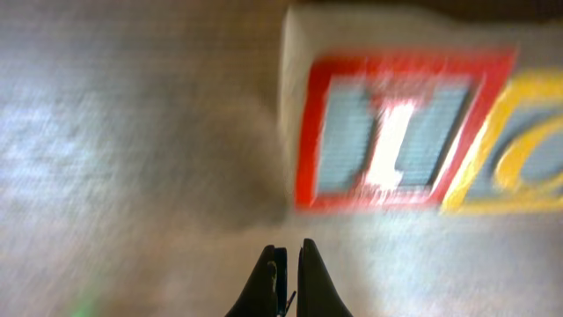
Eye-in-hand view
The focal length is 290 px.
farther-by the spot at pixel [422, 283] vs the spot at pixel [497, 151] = 4.9cm.
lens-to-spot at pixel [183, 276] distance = 12.0cm.
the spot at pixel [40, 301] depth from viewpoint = 12.3cm.
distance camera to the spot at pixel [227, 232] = 10.5cm.
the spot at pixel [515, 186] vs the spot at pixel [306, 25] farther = The spot at pixel [515, 186].
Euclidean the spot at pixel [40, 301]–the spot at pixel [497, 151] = 18.8cm.
